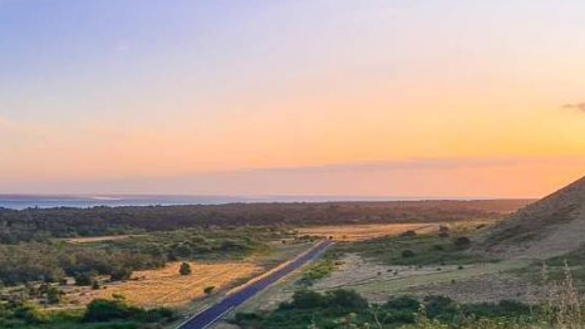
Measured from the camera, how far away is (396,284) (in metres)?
42.9

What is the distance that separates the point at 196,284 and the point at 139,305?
1182cm

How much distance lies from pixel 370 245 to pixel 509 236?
22.0 meters

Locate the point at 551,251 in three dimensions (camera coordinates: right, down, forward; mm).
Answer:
(18890, 6347, 47440)

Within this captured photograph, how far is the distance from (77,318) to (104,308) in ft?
4.56

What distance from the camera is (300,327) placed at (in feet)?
97.4

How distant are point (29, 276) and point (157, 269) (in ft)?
35.2

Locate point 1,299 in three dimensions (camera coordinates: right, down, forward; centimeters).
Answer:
(-1697, 815, 4333)

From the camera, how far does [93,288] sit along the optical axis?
171 ft

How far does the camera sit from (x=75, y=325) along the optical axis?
115 ft

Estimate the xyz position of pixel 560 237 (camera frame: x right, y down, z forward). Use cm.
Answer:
(2064, 564, 5010)

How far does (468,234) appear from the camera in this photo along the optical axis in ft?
237

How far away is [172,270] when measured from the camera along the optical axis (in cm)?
6230

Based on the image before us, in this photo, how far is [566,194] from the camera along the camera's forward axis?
6004cm

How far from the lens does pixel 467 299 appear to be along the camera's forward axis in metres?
34.3

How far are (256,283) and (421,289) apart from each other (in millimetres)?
15506

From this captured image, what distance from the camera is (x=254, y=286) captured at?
49003mm
